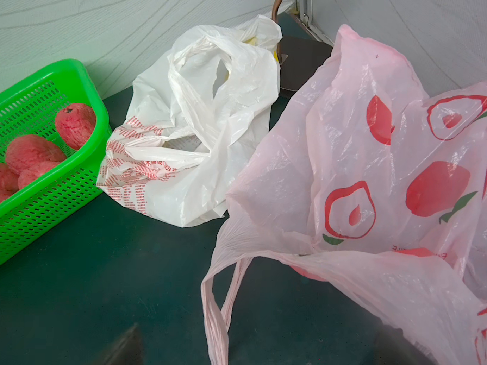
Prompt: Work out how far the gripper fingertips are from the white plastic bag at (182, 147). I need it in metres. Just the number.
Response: 0.281

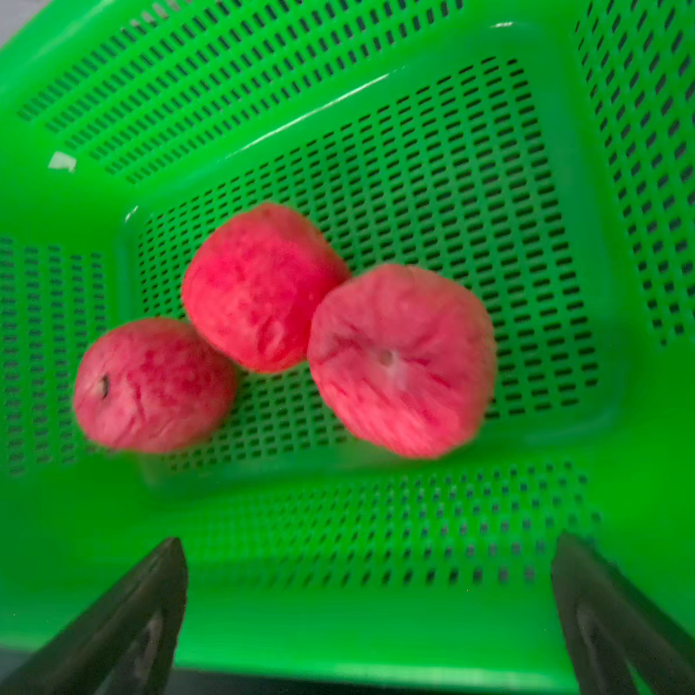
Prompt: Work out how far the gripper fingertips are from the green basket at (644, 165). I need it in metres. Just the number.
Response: 0.159

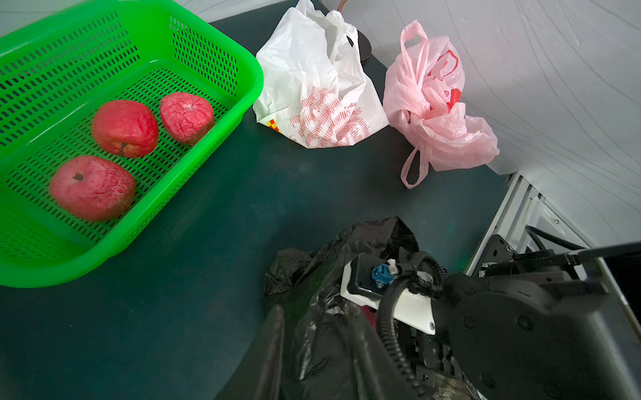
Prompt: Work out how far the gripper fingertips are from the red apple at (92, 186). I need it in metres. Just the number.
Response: 0.309

